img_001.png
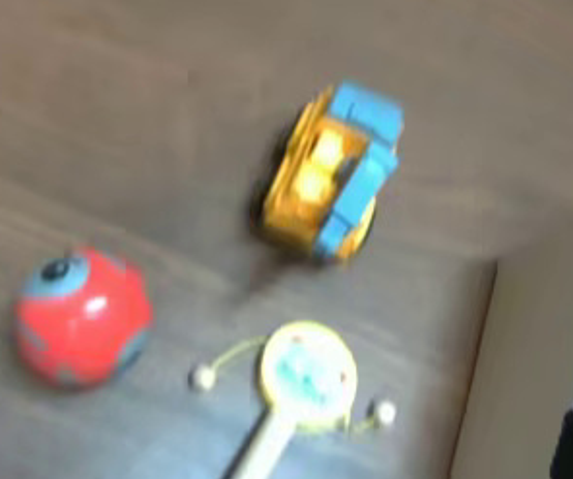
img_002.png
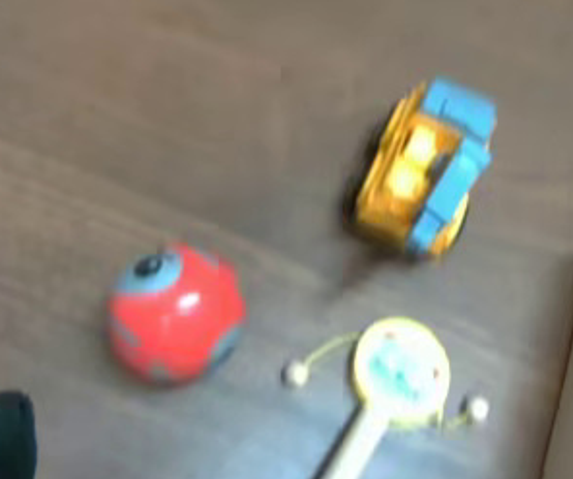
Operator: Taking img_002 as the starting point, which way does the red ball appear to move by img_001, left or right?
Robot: Left
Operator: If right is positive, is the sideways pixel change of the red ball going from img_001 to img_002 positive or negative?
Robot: Positive
